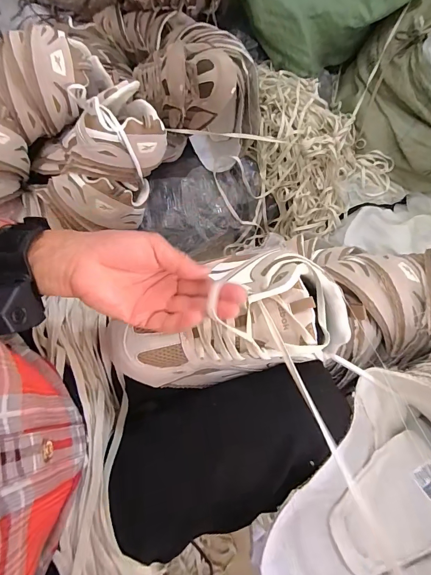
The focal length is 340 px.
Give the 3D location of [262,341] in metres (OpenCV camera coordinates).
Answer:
(0.047, 0.047, 0.322)

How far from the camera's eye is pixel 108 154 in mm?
530

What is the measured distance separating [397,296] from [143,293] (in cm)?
33.2

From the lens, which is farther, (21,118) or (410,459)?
(21,118)

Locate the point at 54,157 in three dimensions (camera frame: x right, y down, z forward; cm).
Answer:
(-28.9, -24.3, 60.6)

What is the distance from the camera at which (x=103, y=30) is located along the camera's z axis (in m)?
0.709

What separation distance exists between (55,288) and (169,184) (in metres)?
0.490

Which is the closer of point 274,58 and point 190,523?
point 190,523

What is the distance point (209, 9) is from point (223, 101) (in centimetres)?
39.4

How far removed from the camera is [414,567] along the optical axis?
298 mm

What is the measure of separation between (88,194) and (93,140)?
0.092 meters

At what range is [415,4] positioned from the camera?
31.61 inches

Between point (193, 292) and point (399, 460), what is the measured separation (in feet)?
0.889

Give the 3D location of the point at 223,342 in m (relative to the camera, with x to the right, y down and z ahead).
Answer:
(0.009, 0.048, 0.325)

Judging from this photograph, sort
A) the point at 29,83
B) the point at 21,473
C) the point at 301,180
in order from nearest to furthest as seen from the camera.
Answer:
the point at 21,473
the point at 29,83
the point at 301,180

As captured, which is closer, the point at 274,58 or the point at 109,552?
the point at 109,552

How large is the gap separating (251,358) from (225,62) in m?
0.524

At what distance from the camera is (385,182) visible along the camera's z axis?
84.6 cm

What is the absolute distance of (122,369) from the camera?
35.5 centimetres

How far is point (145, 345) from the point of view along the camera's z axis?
33.1 cm

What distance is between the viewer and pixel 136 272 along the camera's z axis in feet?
0.954

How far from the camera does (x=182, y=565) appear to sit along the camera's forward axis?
2.218 feet

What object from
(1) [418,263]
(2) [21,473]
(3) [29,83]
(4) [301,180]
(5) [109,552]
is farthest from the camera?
(4) [301,180]
